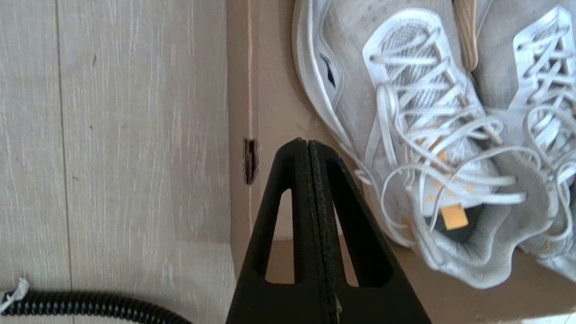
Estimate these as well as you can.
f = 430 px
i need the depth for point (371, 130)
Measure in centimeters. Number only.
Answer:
27.4
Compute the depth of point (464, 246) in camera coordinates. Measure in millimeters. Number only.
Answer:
305
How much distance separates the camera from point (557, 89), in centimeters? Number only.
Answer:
28.5
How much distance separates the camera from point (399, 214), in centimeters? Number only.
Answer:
28.8
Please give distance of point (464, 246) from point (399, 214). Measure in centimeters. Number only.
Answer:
5.9
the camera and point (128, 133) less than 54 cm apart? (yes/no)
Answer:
yes
